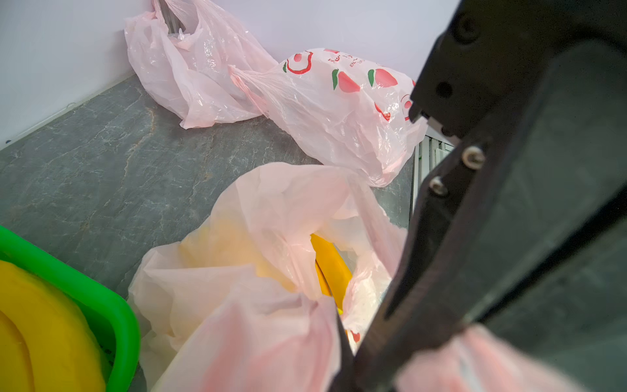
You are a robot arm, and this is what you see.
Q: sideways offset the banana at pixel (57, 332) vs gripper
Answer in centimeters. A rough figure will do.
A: Left: 22cm
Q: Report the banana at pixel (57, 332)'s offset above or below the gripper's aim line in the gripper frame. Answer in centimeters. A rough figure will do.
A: Down: 10cm
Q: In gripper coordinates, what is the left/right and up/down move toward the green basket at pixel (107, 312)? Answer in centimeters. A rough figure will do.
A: Left: 20cm, then down: 10cm
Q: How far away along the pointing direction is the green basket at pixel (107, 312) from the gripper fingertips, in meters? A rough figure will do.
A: About 0.08m
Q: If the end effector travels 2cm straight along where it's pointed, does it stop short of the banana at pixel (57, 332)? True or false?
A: True
